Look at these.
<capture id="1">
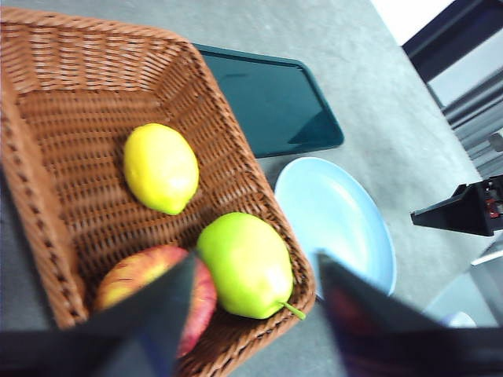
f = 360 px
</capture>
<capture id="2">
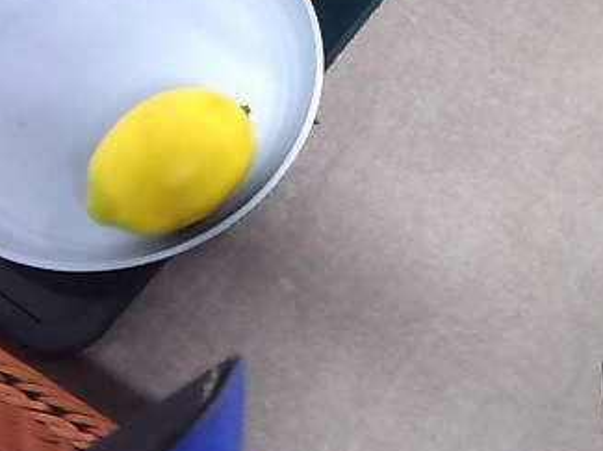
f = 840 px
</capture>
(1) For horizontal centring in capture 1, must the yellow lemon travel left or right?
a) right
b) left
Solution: a
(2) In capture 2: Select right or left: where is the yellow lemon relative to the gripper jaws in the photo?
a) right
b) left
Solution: b
